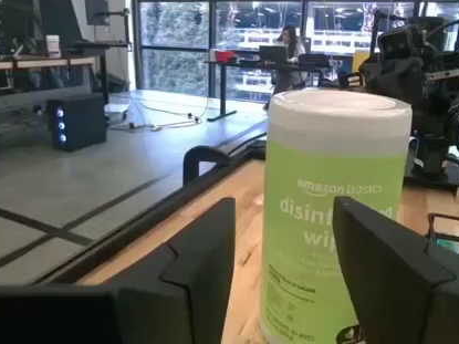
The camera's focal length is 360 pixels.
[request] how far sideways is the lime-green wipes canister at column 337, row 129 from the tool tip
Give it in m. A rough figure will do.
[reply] I'd say 0.04 m to the right.
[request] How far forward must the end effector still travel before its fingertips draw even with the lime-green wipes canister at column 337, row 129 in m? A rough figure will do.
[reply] Roughly 0.12 m.
